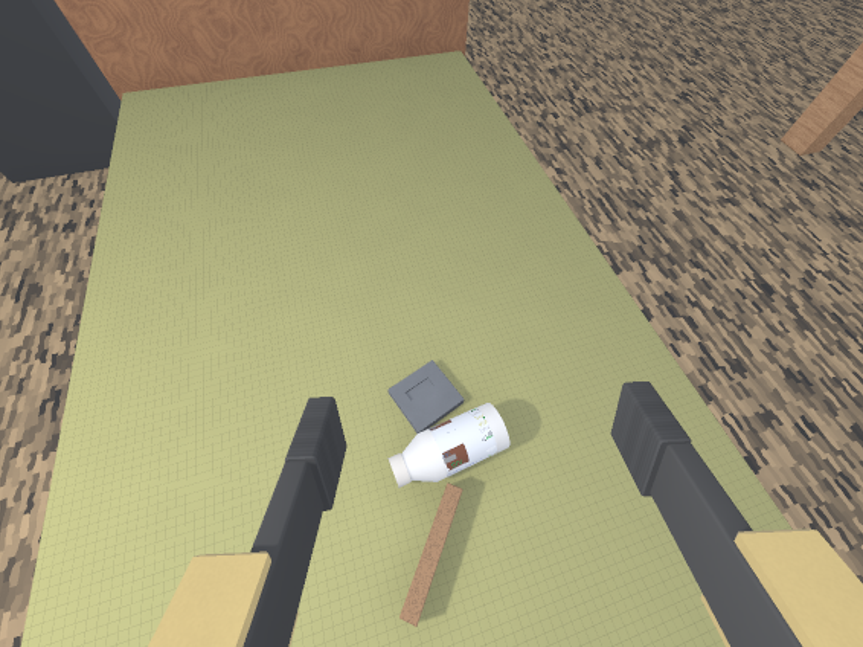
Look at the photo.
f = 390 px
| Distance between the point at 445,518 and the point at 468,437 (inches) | 3.0 |
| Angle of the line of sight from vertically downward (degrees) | 31 |
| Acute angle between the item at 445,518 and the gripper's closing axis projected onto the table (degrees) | 66 |
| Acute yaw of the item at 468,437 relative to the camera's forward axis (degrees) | 65 |
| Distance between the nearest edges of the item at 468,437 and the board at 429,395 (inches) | 0.3 |
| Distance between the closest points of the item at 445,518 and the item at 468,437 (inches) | 0.2 |
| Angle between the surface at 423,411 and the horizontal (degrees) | 0 |
